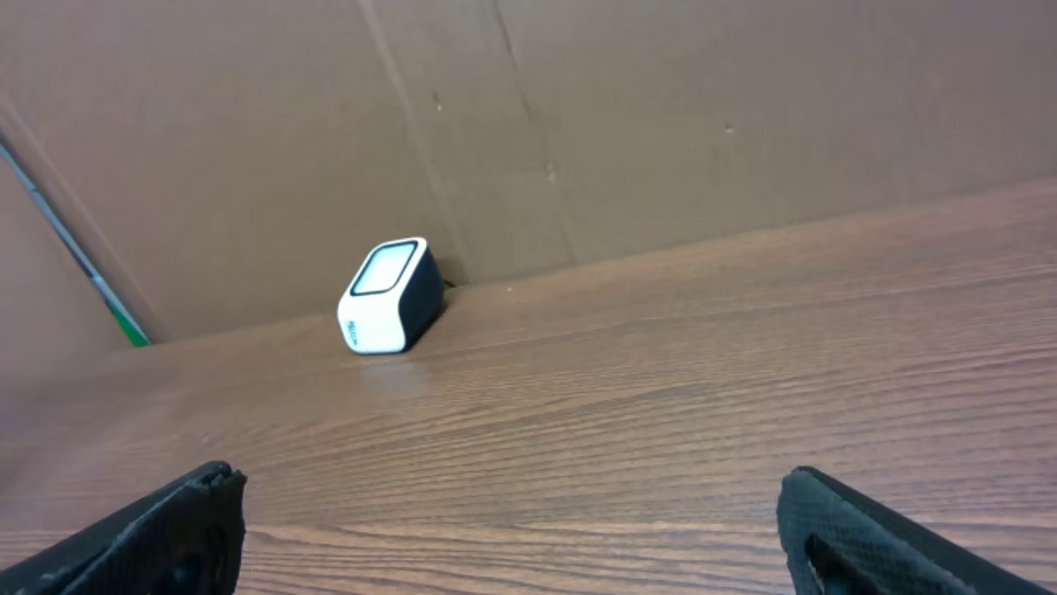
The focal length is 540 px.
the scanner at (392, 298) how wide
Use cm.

Something like 11.5 cm.

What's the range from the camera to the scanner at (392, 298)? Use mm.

Roughly 572 mm.

